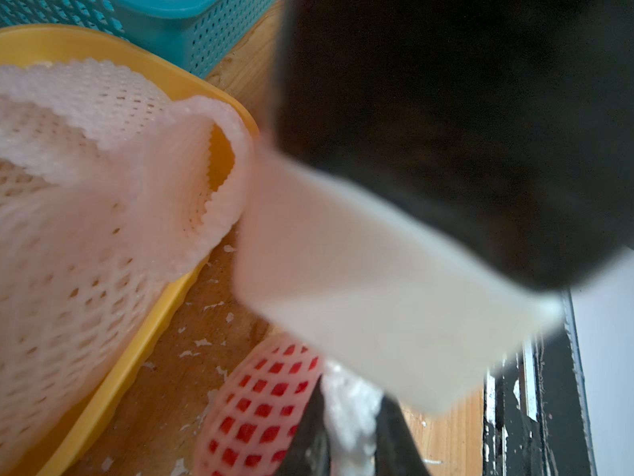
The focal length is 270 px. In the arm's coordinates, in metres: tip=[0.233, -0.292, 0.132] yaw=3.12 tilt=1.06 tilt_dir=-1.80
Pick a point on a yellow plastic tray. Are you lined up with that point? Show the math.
Yellow plastic tray: at (53, 45)
Spot straight below the gripper: (295, 398)
Error right in the image ≈ -0.188 m
Error up in the image ≈ 0.182 m
Image right, in the arm's axes = (cos(yaw), sin(yaw)) = (cos(3.12), sin(3.12)) = (-1.000, 0.022)
Image up, in the arm's axes = (-sin(yaw), cos(yaw)) = (-0.022, -1.000)
Move = error right × image right + error up × image up = -0.188 × (-1.000, 0.022) + 0.182 × (-0.022, -1.000) = (0.184, -0.186) m
New position = tip + move = (0.233, -0.292) + (0.184, -0.186) = (0.417, -0.478) m
Length of the move = √(0.184² + (-0.186)²) = 0.262 m
Lined up (within 0.02 m)? 0.262 ≥ 0.02, so no
